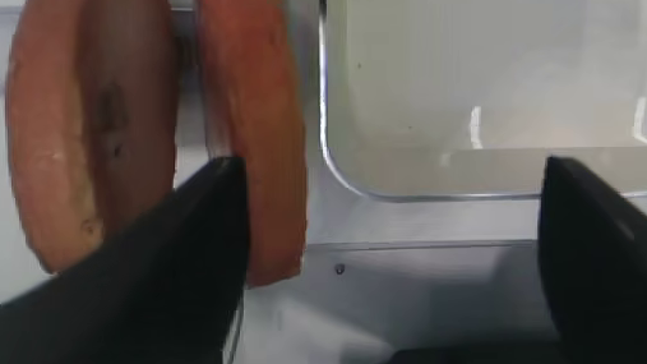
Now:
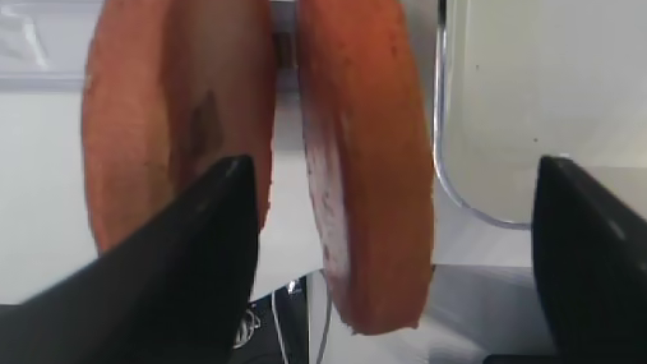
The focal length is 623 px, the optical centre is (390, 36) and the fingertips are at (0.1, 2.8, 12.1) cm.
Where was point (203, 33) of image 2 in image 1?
[112, 30]
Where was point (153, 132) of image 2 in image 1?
[69, 108]
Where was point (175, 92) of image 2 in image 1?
[87, 77]
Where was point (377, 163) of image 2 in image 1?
[261, 127]
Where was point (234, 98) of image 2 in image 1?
[138, 88]
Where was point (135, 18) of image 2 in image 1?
[52, 16]
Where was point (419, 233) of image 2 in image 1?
[294, 182]
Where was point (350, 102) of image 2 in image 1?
[236, 83]
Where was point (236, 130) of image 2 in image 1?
[140, 114]
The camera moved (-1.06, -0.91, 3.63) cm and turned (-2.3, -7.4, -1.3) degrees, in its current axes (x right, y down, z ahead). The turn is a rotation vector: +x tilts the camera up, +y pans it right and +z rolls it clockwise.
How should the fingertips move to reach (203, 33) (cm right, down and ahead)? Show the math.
Match in image 1: (112, 30)
Lens distortion: small
Without the rotation = (112, 30) rotated by (2.3, 7.4, 1.3) degrees = (204, 1)
Disparity in y = 1 − 33 = -32 px
Pixels from centre = 1 − 36 = -35 px
Depth = (focal length × move down − pixels from centre × move ahead) / disparity = (623 × (-0.91) − (-35) × 3.63) / (-32) = (-566.93 − (-127.05)) / (-32) = -439.88 / (-32) = 13.7 cm
Right of the camera = (x − centre x) × depth / focal length = (203 − 390) × 13.7 / 623 = -4.1 cm
Down from the camera = (y − centre y) × depth / focal length = (33 − 36) × 13.7 / 623 = -0.1 cm
Offset = (right, down, depth) − fingertips = (-4.1, -0.1, 13.7) − (0.1, 2.8, 12.1) = (-4.2, -2.9, 1.6) cm
Would the fingertips close on that exact spot? no
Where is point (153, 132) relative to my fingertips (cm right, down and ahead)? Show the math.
Match in image 1: (69, 108)
Lens distortion: small
Without the rotation = (69, 108) rotated by (2.3, 7.4, 1.3) degrees = (165, 73)
Disparity in y = 73 − 132 = -59 px
Pixels from centre = 73 − 36 = 37 px
Depth = (focal length × move down − pixels from centre × move ahead) / disparity = (623 × (-0.91) − 37 × 3.63) / (-59) = (-566.93 − 134.31) / (-59) = -701.24 / (-59) = 11.9 cm
Right of the camera = (x − centre x) × depth / focal length = (153 − 390) × 11.9 / 623 = -4.5 cm
Down from the camera = (y − centre y) × depth / focal length = (132 − 36) × 11.9 / 623 = 1.8 cm
Offset = (right, down, depth) − fingertips = (-4.5, 1.8, 11.9) − (0.1, 2.8, 12.1) = (-4.6, -1.0, -0.2) cm
Would the fingertips close on that exact spot? maybe
